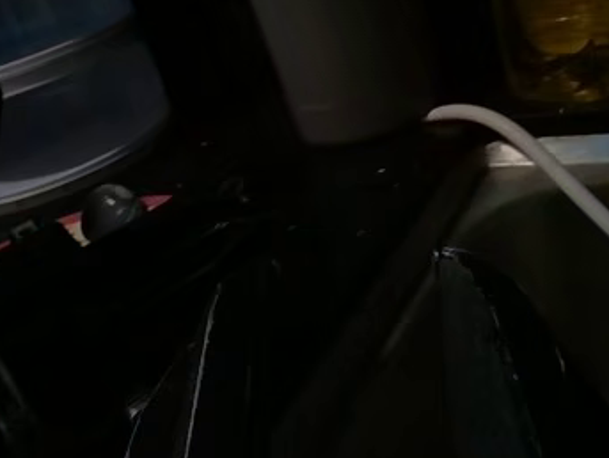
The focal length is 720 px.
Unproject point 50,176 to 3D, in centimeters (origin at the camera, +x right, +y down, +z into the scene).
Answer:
(-20.9, -4.4, 58.1)

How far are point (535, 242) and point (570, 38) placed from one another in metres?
0.130

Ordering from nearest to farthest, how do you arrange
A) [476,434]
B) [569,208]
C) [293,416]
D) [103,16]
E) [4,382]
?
[476,434], [4,382], [293,416], [569,208], [103,16]

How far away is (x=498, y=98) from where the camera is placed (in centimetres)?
47.2

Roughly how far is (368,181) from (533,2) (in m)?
0.155

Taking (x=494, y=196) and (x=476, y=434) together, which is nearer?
(x=476, y=434)

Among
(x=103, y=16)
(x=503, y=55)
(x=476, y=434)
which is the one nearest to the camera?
(x=476, y=434)

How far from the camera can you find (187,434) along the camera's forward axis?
7.3cm

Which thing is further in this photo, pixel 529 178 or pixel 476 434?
pixel 529 178

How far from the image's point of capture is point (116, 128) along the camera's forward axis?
23.30 inches

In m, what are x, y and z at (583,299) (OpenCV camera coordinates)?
(0.161, 0.040, 0.419)

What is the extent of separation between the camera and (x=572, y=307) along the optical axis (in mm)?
421

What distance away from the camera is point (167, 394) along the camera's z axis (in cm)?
8.1

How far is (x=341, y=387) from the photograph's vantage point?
31.1 centimetres

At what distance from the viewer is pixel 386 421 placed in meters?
0.327

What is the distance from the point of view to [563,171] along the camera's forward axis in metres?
0.406

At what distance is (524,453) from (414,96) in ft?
1.343

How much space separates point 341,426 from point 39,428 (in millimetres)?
130

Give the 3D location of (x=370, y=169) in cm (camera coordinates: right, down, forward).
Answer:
(4.0, -3.8, 44.1)

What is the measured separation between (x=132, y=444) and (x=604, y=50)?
1.373 feet

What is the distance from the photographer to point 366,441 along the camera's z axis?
31.3 cm

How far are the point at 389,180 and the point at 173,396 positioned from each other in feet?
1.153

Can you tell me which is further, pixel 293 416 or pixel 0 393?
pixel 293 416
